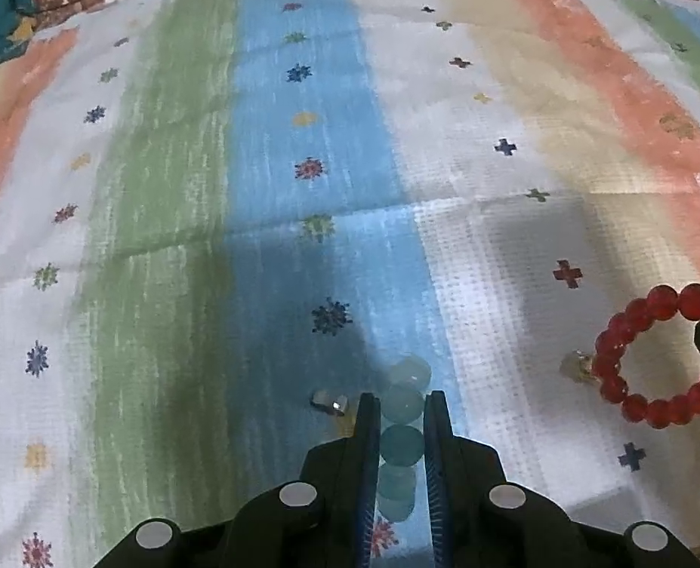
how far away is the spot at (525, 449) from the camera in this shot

21.1 centimetres

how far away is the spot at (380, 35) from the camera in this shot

39.7 centimetres

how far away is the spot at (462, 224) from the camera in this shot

27.8 centimetres

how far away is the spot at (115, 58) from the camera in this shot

40.0 centimetres

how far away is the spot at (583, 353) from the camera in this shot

23.4 centimetres

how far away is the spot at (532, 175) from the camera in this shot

29.9 centimetres

